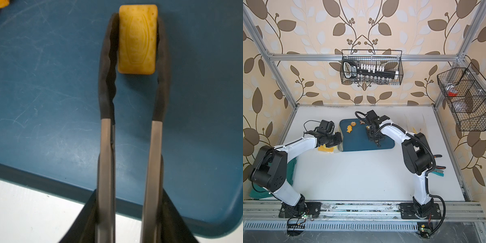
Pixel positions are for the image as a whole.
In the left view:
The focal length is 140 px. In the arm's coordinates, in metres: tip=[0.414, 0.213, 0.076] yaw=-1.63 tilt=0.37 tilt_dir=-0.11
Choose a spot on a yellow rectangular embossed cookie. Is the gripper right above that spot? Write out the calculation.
Yellow rectangular embossed cookie: at (137, 40)
Going straight down, the gripper lands at: (125, 162)
Error right in the image ≈ 0.008 m
Error up in the image ≈ 0.113 m
Image right, in the arm's axes = (cos(yaw), sin(yaw)) = (cos(-1.63), sin(-1.63)) = (-0.059, -0.998)
Image up, in the arm's axes = (-sin(yaw), cos(yaw)) = (0.998, -0.059)
Move = error right × image right + error up × image up = 0.008 × (-0.059, -0.998) + 0.113 × (0.998, -0.059) = (0.112, -0.015) m
Target = tip + move = (0.414, 0.213) + (0.112, -0.015) = (0.526, 0.198) m
Length of the move = √(0.112² + (-0.015)²) = 0.113 m
Lined up (within 0.02 m)? 0.113 ≥ 0.02, so no
